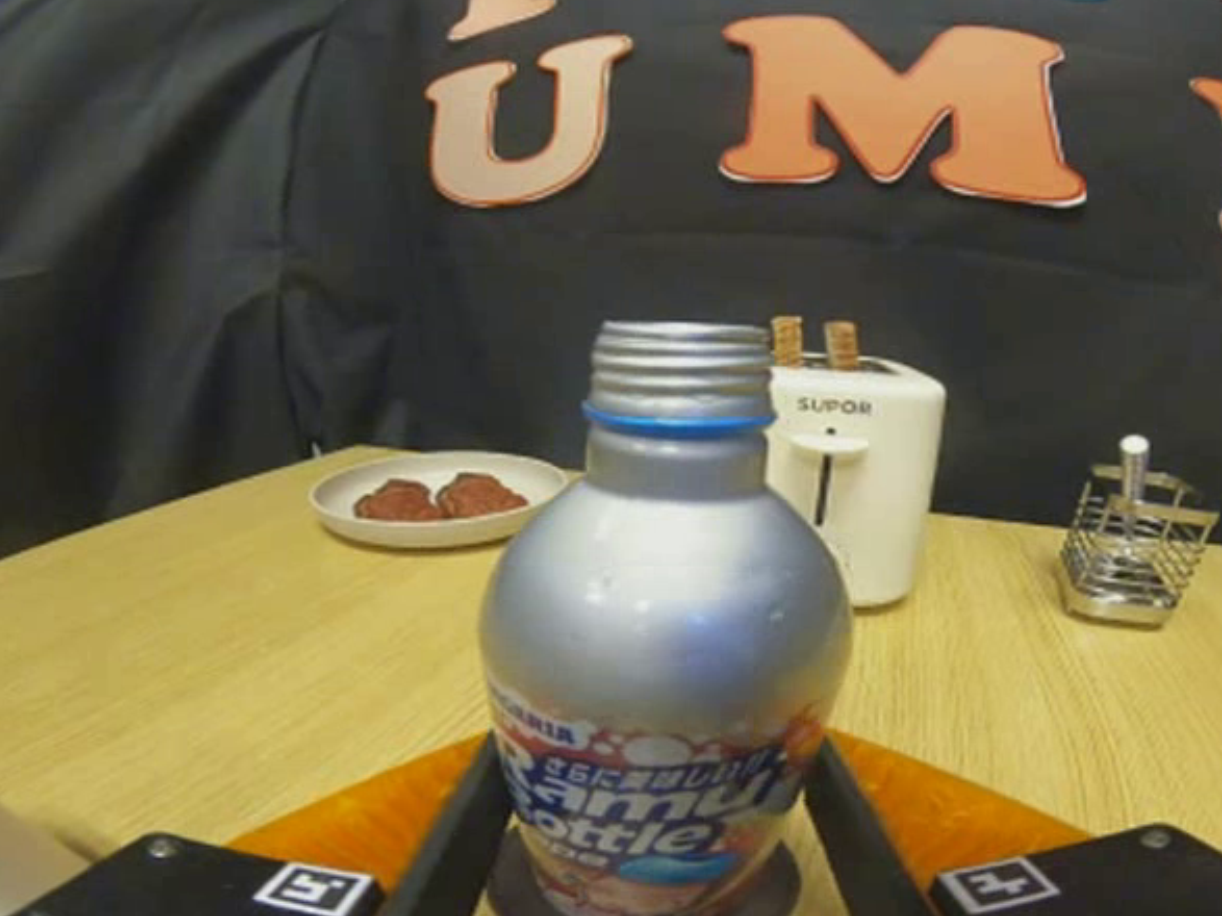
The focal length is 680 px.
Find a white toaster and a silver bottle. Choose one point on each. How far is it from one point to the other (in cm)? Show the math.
White toaster: pixel (856, 434), depth ≈ 34.1 cm
Silver bottle: pixel (663, 604), depth ≈ 9.8 cm
Gap across the image ≈ 12.4 cm
Depth gap = 34.1 - 9.8 = 24.3 cm
Distance = sqrt(gap across the image^2 + depth gap^2) = sqrt(12.4^2 + 24.3^2) = 27.3 cm
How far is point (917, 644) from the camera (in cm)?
33.2
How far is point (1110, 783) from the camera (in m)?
0.205
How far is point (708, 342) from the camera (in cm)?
9.9
